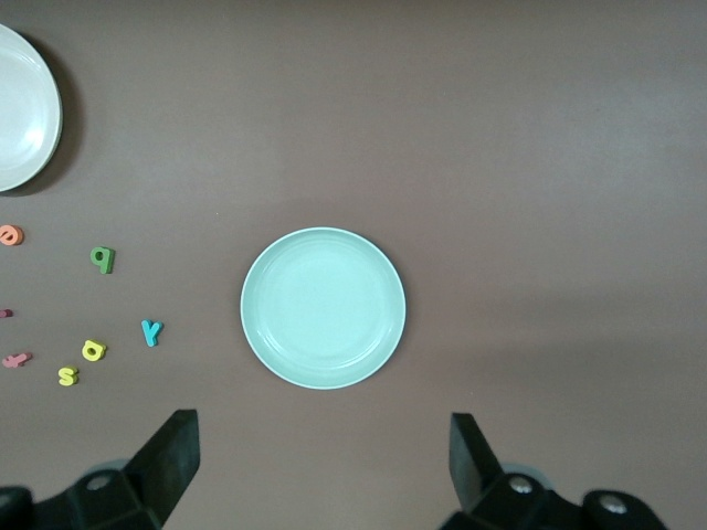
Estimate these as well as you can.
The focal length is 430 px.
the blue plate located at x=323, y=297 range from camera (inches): 21
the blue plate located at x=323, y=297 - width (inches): 8
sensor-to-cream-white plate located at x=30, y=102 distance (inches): 20
